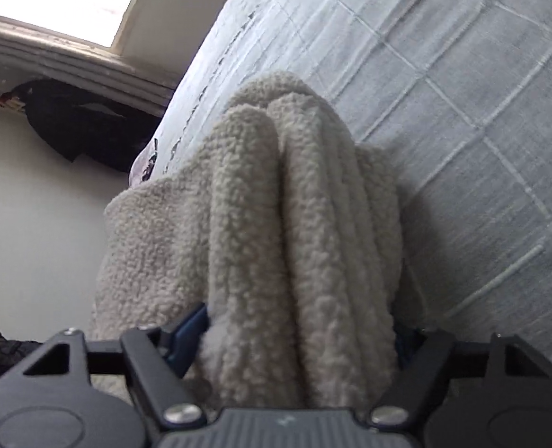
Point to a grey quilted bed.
494,91
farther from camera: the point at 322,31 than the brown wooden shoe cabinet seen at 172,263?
No brown wooden shoe cabinet in view, so I can't say.
